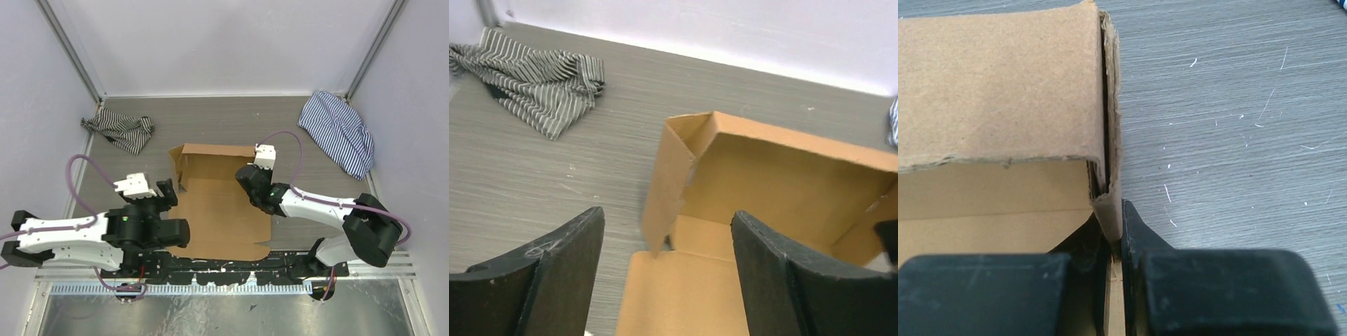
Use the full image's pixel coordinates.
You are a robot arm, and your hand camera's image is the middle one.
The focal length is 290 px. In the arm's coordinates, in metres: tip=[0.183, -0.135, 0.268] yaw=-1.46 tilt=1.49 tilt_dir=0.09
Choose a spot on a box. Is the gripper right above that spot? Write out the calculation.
Box: pixel (781, 179)
Spot straight below the gripper: (628, 311)
Gap right in the image ~ 0.178 m
Gap up in the image ~ 0.146 m
Image right, in the arm's axes = (cos(yaw), sin(yaw)) = (cos(-1.46), sin(-1.46)) = (0.111, -0.994)
Image up, in the arm's axes = (-sin(yaw), cos(yaw)) = (0.994, 0.111)
Move = gap right * image right + gap up * image up = 0.178 * (0.111, -0.994) + 0.146 * (0.994, 0.111) = (0.165, -0.161) m
New position = tip + move = (0.183, -0.135) + (0.165, -0.161) = (0.348, -0.296) m
Length of the move = sqrt(0.165**2 + (-0.161)**2) = 0.231 m
Lined up (within 0.02 m)? 0.231 >= 0.02, so no
